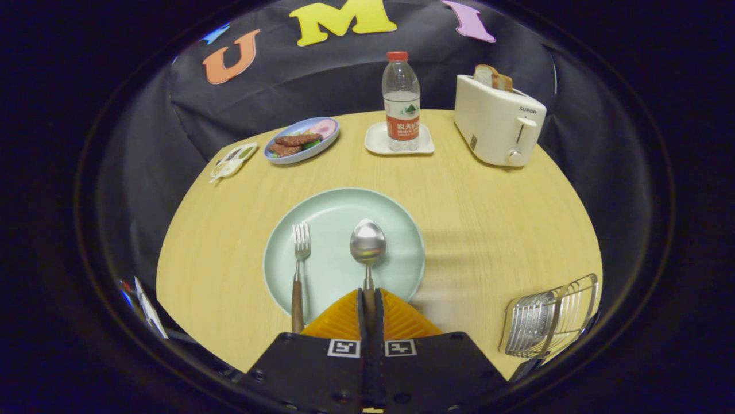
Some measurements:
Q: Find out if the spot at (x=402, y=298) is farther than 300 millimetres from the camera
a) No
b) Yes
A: a)
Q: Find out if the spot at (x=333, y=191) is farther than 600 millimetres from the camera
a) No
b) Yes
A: a)
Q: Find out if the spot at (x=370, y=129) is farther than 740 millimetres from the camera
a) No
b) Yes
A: a)
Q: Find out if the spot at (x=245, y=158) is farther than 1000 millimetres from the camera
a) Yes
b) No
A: b)
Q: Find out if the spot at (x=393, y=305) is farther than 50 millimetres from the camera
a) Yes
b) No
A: a)
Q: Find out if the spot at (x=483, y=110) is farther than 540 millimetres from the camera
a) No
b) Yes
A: a)
